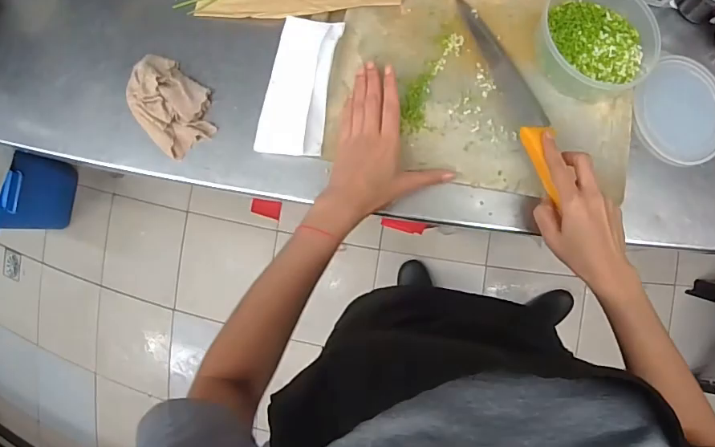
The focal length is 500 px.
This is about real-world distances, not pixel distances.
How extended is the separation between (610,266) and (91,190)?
5.397 ft

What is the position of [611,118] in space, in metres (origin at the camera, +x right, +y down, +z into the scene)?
(0.288, -0.118, 0.501)

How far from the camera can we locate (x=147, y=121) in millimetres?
569

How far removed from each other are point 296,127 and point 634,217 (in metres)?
0.40

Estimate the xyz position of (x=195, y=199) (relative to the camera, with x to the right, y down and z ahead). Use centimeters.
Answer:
(-51.5, -6.3, 149.6)

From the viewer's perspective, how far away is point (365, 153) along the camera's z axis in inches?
19.32

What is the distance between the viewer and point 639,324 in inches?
15.38

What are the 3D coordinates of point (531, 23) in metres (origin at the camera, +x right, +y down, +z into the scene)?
(0.196, -0.232, 0.513)

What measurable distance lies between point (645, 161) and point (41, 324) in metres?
2.02

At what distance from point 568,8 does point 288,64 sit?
33.3 cm

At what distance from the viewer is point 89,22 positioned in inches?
24.13

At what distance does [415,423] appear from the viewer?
229 millimetres

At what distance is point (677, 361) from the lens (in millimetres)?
371

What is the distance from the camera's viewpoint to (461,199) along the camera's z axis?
526 mm

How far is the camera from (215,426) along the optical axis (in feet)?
1.00

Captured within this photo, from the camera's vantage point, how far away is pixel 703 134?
0.49 m
